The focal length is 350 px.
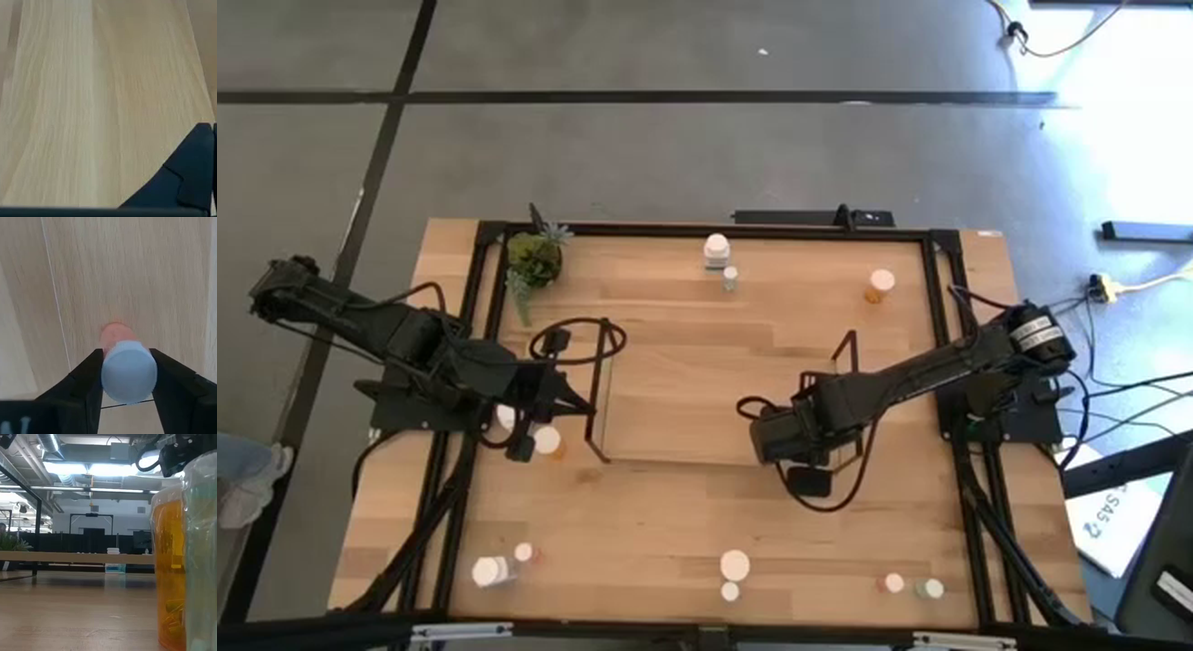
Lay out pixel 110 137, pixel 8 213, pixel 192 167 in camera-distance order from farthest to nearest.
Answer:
pixel 110 137
pixel 192 167
pixel 8 213

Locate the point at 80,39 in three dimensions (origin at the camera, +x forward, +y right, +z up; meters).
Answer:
(0.400, -0.029, 0.077)

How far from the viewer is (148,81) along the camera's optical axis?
0.35 metres

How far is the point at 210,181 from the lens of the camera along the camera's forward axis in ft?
0.22

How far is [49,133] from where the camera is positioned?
34.8cm

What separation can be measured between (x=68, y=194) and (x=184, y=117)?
0.394ft

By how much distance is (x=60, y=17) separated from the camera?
0.42 meters

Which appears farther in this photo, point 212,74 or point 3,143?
point 212,74

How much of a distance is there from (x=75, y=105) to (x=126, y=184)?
9.6 cm

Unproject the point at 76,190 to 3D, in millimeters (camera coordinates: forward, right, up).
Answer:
(312, -25, -68)

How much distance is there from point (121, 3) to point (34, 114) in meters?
0.16

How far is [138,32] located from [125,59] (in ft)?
0.13

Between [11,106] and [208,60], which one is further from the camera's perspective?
[208,60]

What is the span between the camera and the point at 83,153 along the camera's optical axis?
32.9 centimetres

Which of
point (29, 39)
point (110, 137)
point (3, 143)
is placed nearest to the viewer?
point (110, 137)

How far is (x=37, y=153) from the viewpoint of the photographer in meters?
0.34

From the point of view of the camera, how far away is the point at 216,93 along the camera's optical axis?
376 mm

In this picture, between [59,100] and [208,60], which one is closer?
[59,100]

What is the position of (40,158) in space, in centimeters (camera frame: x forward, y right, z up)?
(33.6, -5.8, -4.4)

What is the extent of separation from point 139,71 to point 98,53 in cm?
5.3

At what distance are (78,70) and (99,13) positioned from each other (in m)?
0.08

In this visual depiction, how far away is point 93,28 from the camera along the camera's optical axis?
0.41m

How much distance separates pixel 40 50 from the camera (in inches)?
15.92
